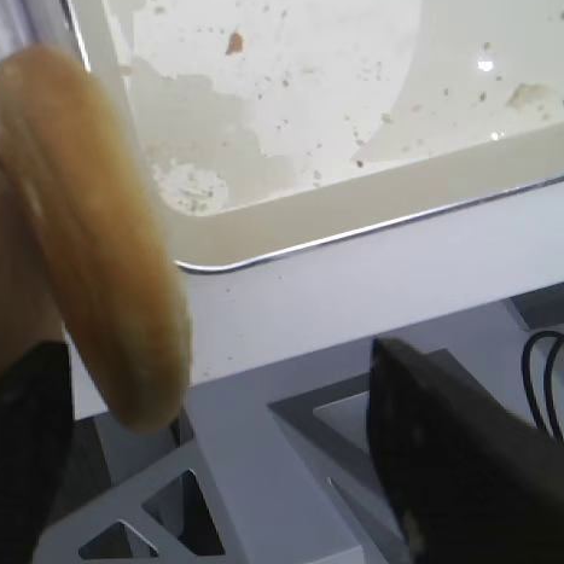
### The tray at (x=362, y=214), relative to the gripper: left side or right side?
For the tray at (x=362, y=214), it's right.

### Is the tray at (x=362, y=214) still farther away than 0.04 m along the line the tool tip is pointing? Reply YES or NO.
YES

